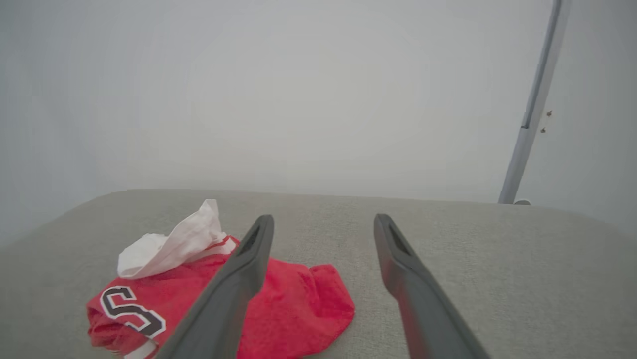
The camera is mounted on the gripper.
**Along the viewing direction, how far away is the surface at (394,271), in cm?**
8.0 cm.

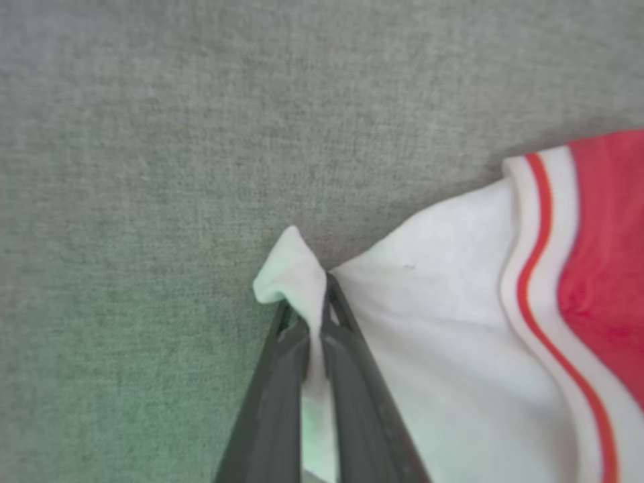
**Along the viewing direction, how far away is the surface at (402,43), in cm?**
8.0 cm.

